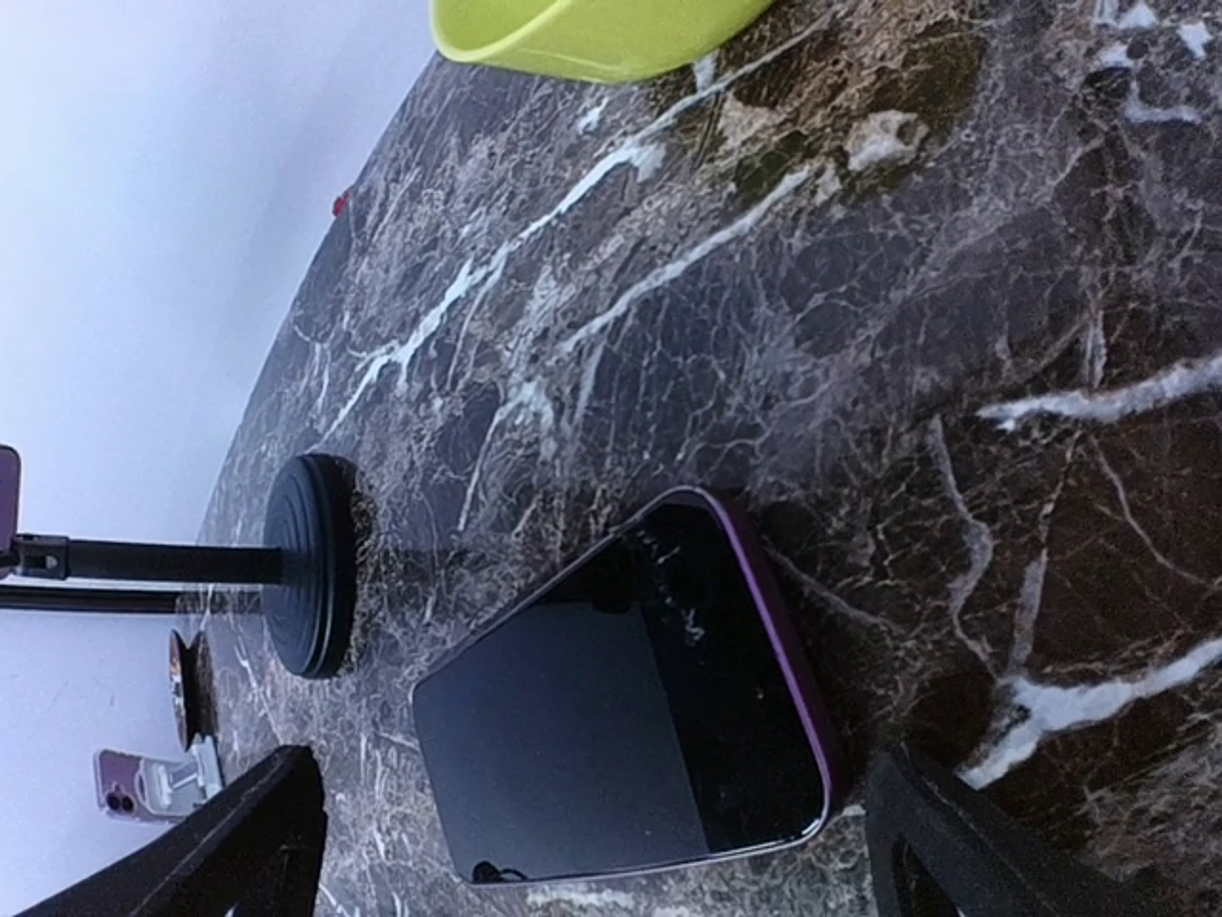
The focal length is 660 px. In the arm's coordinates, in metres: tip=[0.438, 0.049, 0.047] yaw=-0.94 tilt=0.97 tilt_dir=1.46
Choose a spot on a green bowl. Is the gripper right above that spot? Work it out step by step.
Green bowl: at (575, 39)
Spot straight below the gripper: (709, 753)
Gap right in the image ≈ 0.001 m
Gap up in the image ≈ 0.134 m
Image right, in the arm's axes = (cos(yaw), sin(yaw)) = (cos(-0.94), sin(-0.94)) = (0.590, -0.808)
Image up, in the arm's axes = (-sin(yaw), cos(yaw)) = (0.808, 0.590)
Move = gap right × image right + gap up × image up = 0.001 × (0.590, -0.808) + 0.134 × (0.808, 0.590) = (0.109, 0.078) m
New position = tip + move = (0.438, 0.049) + (0.109, 0.078) = (0.547, 0.127) m
Distance to move = √(0.109² + 0.078²) = 0.134 m
Lined up (within 0.02 m)? 0.134 ≥ 0.02, so no
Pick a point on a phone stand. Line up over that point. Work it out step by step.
Phone stand: at (302, 564)
Spot straight below the gripper: (709, 753)
Gap right in the image ≈ -0.220 m
Gap up in the image ≈ 0.032 m
Image right, in the arm's axes = (cos(yaw), sin(yaw)) = (cos(-0.94), sin(-0.94)) = (0.590, -0.808)
Image up, in the arm's axes = (-sin(yaw), cos(yaw)) = (0.808, 0.590)
Move = gap right × image right + gap up × image up = -0.220 × (0.590, -0.808) + 0.032 × (0.808, 0.590) = (-0.104, 0.197) m
New position = tip + move = (0.438, 0.049) + (-0.104, 0.197) = (0.334, 0.246) m
Distance to move = √((-0.104)² + 0.197²) = 0.223 m
Already lined up (within 0.02 m)? 0.223 ≥ 0.02, so no
